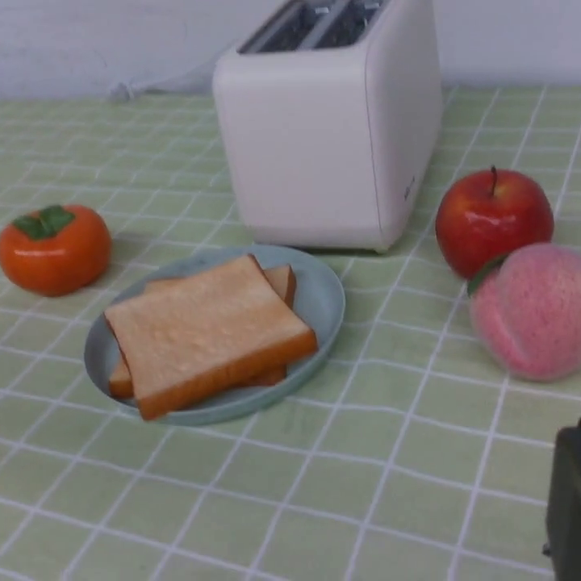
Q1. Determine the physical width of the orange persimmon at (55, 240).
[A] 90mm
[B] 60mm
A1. [A] 90mm

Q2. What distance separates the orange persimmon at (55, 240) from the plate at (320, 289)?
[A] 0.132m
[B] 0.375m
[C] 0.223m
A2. [C] 0.223m

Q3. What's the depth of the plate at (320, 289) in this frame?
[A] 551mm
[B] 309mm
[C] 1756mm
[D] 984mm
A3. [A] 551mm

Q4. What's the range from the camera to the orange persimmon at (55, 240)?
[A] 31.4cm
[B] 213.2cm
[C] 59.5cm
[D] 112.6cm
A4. [C] 59.5cm

